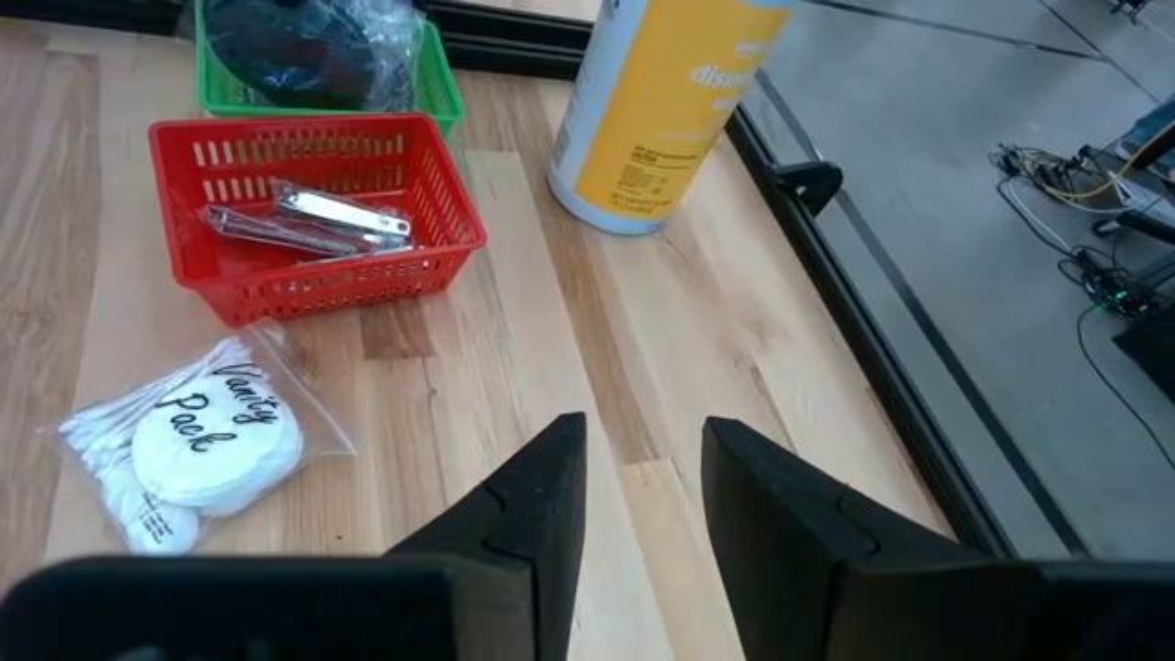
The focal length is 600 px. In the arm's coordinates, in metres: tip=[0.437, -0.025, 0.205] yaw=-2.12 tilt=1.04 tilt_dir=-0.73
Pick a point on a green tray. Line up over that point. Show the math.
Green tray: at (223, 92)
Going straight down, the gripper lands at: (472, 648)
Offset right in the image ~ -0.194 m
Offset up in the image ~ 0.284 m
Image right, in the arm's axes = (cos(yaw), sin(yaw)) = (cos(-2.12), sin(-2.12)) = (-0.522, -0.853)
Image up, in the arm's axes = (-sin(yaw), cos(yaw)) = (0.853, -0.522)
Move = offset right * image right + offset up * image up = -0.194 * (-0.522, -0.853) + 0.284 * (0.853, -0.522) = (0.344, 0.017) m
Goal = tip + move = (0.437, -0.025) + (0.344, 0.017) = (0.781, -0.008) m
Distance to move = sqrt(0.344**2 + 0.017**2) = 0.344 m
Already lined up (within 0.02 m)? 0.344 >= 0.02, so no
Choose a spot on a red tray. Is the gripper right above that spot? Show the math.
Red tray: at (364, 156)
Going straight down, the gripper lands at: (472, 648)
Offset right in the image ~ -0.107 m
Offset up in the image ~ 0.273 m
Image right, in the arm's axes = (cos(yaw), sin(yaw)) = (cos(-2.12), sin(-2.12)) = (-0.522, -0.853)
Image up, in the arm's axes = (-sin(yaw), cos(yaw)) = (0.853, -0.522)
Move = offset right * image right + offset up * image up = -0.107 * (-0.522, -0.853) + 0.273 * (0.853, -0.522) = (0.289, -0.051) m
Goal = tip + move = (0.437, -0.025) + (0.289, -0.051) = (0.726, -0.076) m
Distance to move = sqrt(0.289**2 + (-0.051)**2) = 0.293 m
Lined up (within 0.02 m)? 0.293 >= 0.02, so no
